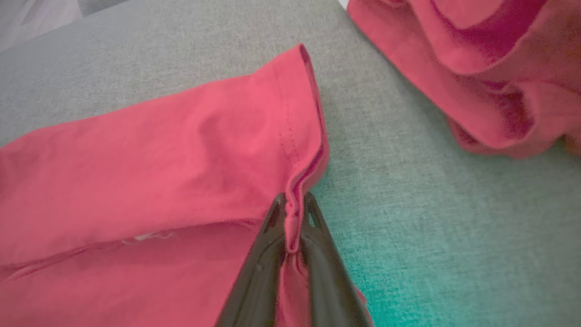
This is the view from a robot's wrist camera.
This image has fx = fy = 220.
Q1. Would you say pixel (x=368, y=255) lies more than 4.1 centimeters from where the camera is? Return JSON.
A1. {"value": true}

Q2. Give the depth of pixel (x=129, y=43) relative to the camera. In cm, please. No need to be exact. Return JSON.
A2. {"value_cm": 17}

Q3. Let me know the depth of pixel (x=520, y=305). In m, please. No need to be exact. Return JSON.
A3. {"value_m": 0.08}

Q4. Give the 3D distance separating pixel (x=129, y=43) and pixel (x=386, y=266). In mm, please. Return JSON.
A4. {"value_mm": 240}

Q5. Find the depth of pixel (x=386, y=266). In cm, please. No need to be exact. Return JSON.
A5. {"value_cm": 9}

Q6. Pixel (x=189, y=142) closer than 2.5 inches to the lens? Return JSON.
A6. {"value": false}

